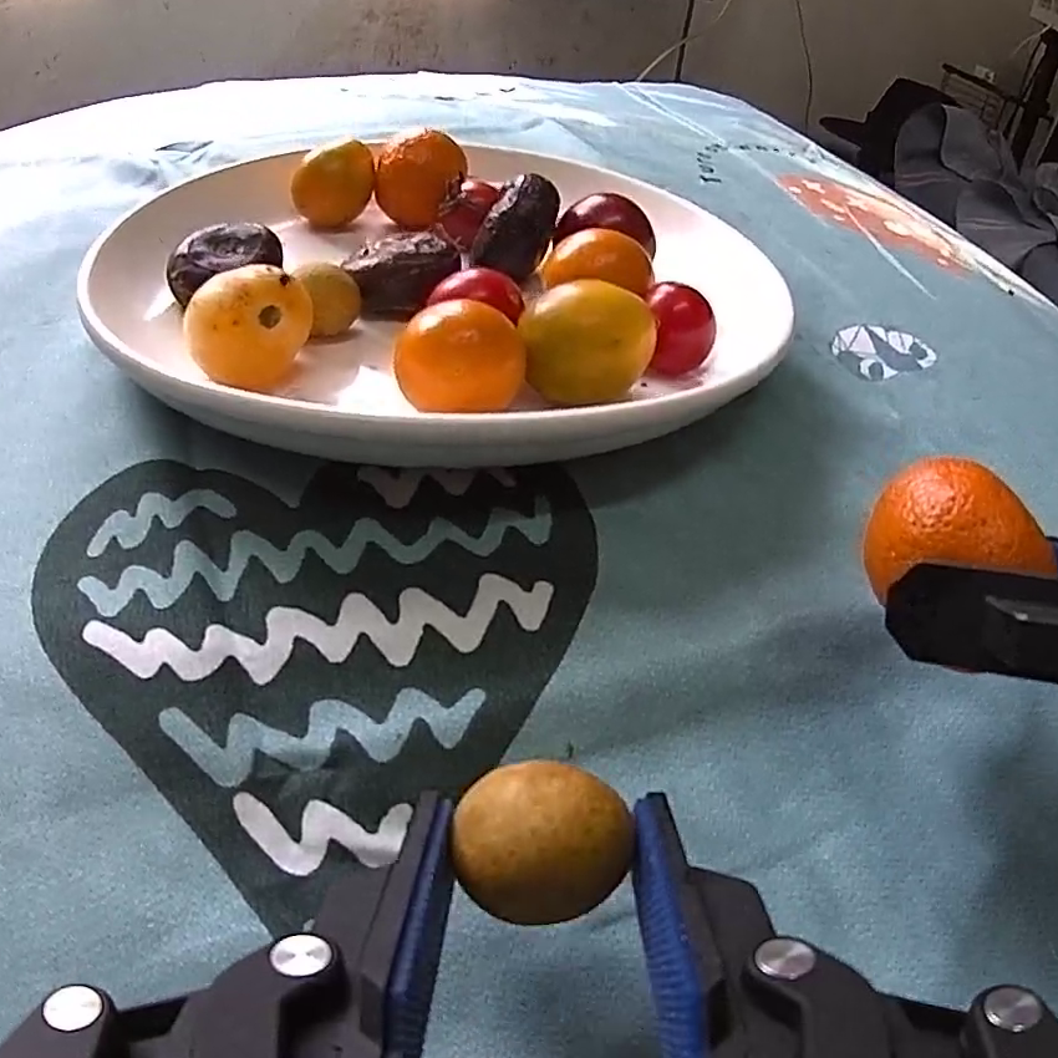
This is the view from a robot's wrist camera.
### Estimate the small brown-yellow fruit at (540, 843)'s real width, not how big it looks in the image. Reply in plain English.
The small brown-yellow fruit at (540, 843) is approximately 28 mm in width.

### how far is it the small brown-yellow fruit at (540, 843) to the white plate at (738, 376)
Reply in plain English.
The actual distance between the small brown-yellow fruit at (540, 843) and the white plate at (738, 376) is close to 143 mm.

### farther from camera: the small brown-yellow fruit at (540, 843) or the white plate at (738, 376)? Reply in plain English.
Between the small brown-yellow fruit at (540, 843) and the white plate at (738, 376), the object deeper in the scene is the white plate.

